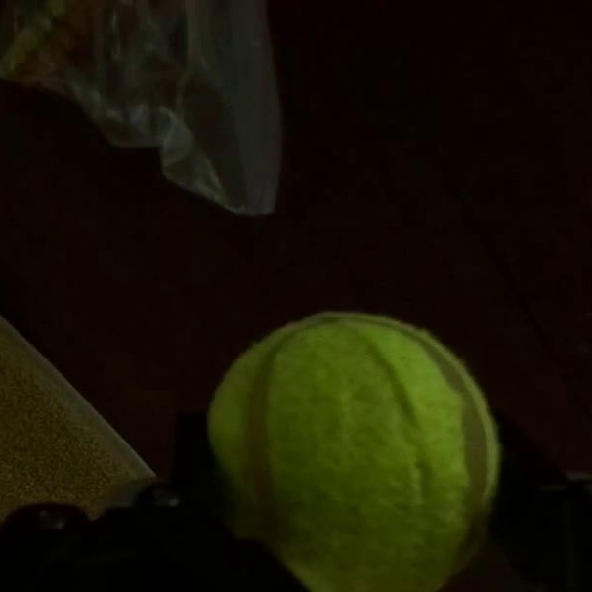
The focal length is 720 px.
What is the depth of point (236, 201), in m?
0.228
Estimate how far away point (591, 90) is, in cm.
26.7
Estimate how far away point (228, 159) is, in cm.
22.4
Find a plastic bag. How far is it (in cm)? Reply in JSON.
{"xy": [161, 62], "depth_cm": 20.7}
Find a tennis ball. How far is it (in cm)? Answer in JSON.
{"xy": [352, 436], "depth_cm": 12.9}
